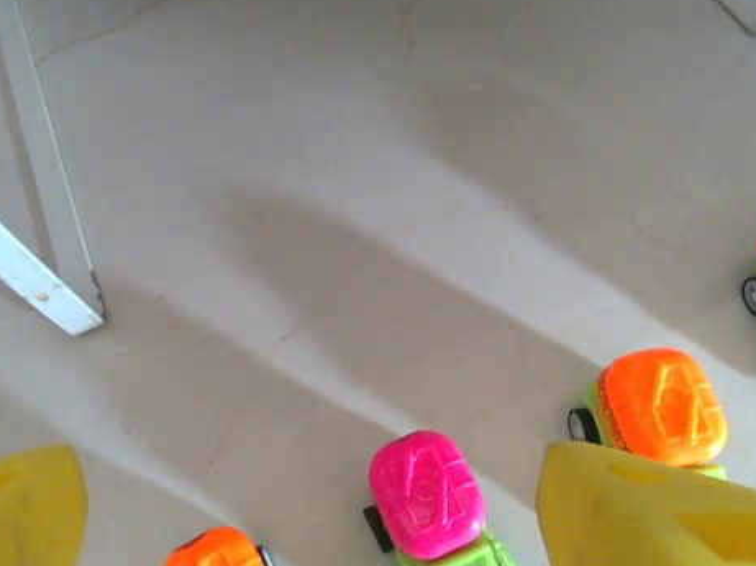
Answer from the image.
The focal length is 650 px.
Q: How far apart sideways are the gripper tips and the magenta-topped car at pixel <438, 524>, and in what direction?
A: 3.2 cm to the right, roughly.
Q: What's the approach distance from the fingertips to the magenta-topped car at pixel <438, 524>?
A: Roughly 4.0 cm ahead of the tips.
